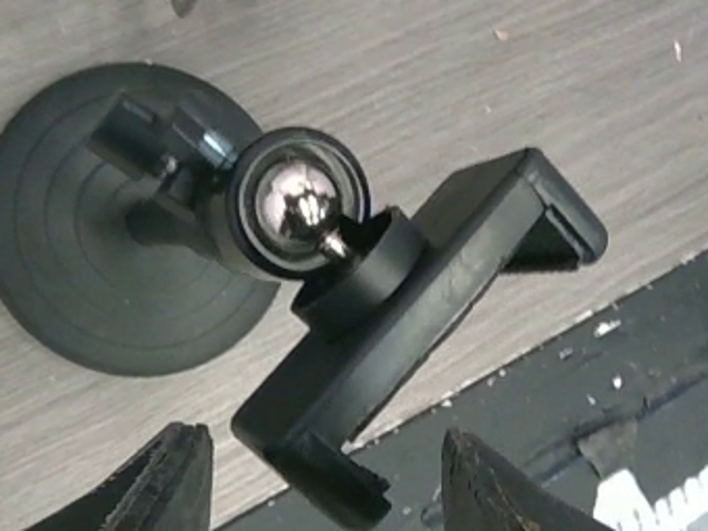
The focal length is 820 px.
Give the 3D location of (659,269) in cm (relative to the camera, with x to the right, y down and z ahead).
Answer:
(15.0, 0.3, 40.6)

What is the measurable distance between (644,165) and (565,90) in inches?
2.25

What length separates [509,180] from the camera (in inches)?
5.66

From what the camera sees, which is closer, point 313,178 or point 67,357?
point 313,178

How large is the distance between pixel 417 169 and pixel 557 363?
11.4 cm

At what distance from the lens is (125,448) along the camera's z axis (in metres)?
0.304

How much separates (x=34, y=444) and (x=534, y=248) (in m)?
0.216

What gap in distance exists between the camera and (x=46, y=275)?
27.8 cm

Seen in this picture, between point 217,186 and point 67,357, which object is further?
point 67,357

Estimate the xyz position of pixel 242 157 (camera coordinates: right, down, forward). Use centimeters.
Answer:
(-1.9, -1.8, 14.2)

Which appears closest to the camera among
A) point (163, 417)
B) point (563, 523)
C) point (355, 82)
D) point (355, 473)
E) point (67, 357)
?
point (563, 523)

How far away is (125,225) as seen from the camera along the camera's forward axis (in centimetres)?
28.8

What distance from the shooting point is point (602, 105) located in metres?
0.389

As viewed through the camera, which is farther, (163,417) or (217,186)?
(163,417)

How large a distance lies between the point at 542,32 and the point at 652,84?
6.7cm

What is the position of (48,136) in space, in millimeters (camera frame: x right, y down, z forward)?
(-103, -43, 279)

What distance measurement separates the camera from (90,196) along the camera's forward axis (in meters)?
0.283

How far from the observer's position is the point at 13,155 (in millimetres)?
276

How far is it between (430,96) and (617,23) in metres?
0.106

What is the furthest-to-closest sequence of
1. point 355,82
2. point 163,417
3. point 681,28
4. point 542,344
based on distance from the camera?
point 681,28
point 542,344
point 355,82
point 163,417

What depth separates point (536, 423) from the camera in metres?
0.378

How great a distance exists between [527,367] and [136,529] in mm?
302

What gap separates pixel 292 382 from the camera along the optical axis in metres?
0.145
